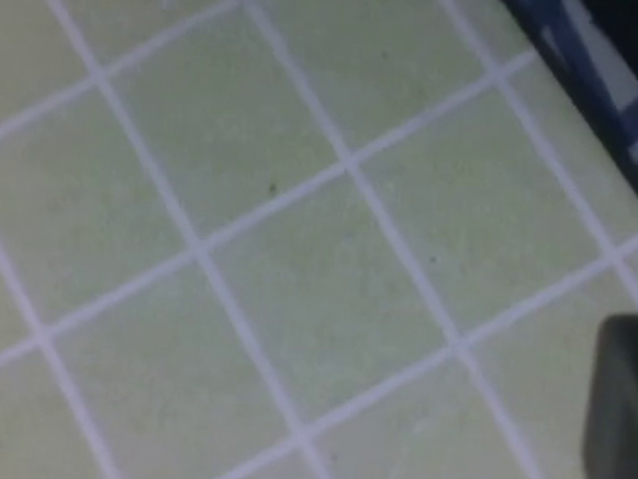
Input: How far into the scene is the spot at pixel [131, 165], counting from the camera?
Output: It's about 0.236 m away.
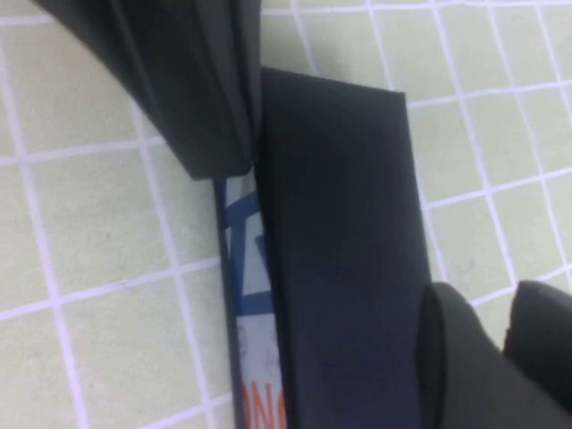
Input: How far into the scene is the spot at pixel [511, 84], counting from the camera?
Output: It's about 0.288 m away.
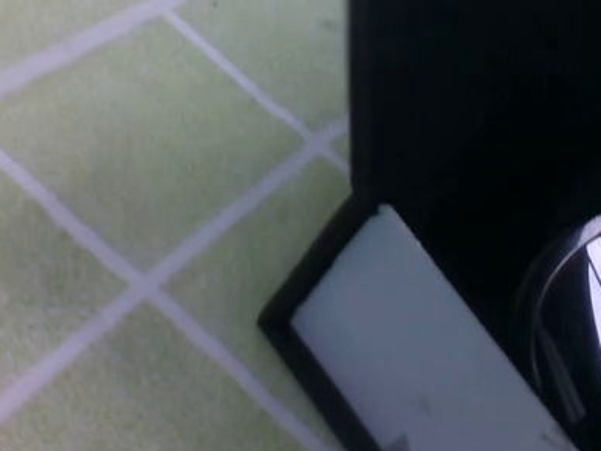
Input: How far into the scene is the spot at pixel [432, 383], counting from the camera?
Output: It's about 0.121 m away.
